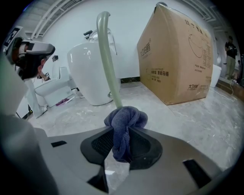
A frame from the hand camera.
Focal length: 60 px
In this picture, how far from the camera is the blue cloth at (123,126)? Around 9.7 cm.
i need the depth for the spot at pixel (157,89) Depth: 41.3 cm.
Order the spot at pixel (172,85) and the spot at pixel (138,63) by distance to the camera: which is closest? The spot at pixel (172,85) is closer to the camera.
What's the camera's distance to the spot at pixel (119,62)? I'd say 89.4 cm.
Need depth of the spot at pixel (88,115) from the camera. 34.2 cm from the camera.
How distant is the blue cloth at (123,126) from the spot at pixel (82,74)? 35.9 cm or so.
